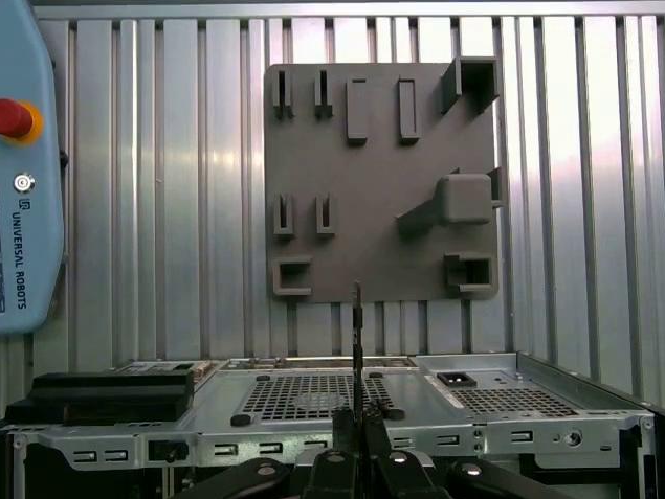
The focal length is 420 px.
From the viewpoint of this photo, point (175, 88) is 38.0 centimetres away.
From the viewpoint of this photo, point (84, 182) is 37.3 centimetres away.
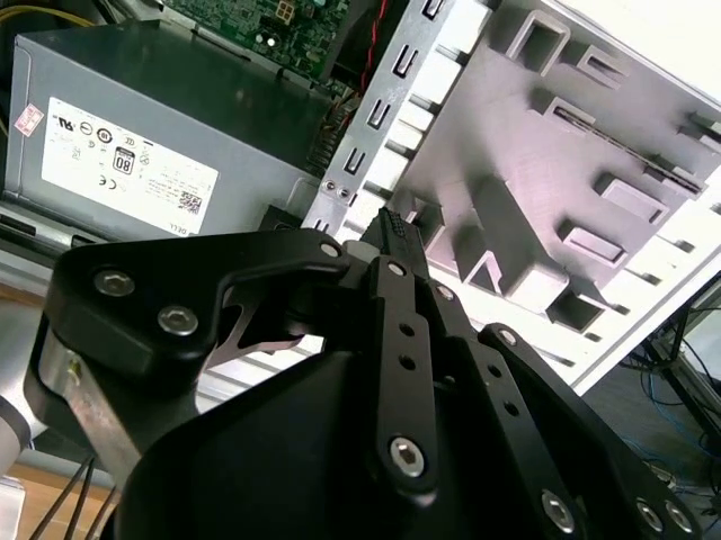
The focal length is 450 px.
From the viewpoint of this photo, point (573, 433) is 9.6 centimetres away.
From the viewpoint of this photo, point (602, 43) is 30.4 centimetres away.
